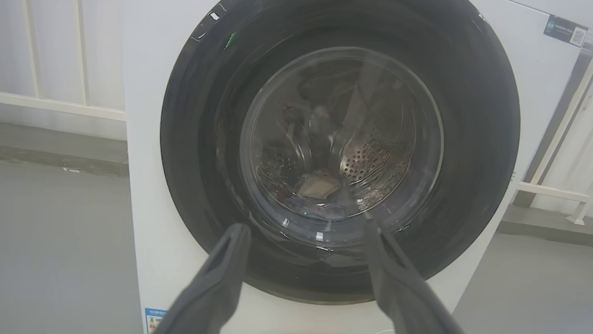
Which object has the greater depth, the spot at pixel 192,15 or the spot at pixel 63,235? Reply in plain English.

Probably the spot at pixel 63,235.

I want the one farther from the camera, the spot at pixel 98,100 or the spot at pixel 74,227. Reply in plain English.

The more distant is the spot at pixel 98,100.

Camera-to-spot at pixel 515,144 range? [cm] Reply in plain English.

Around 37.4 cm.

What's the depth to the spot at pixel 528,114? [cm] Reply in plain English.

Close to 40.1 cm.

